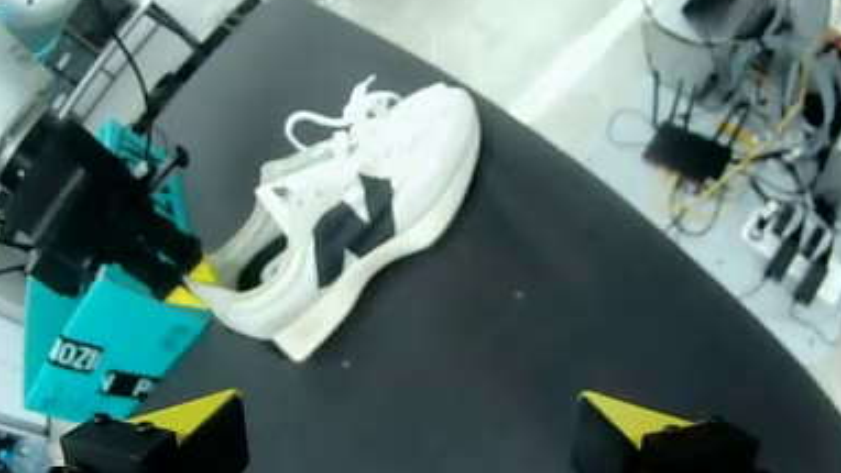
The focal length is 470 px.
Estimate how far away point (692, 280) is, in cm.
29.2
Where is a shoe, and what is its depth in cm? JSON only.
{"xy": [355, 201], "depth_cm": 36.4}
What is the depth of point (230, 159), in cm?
66.6
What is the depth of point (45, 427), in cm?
216.6
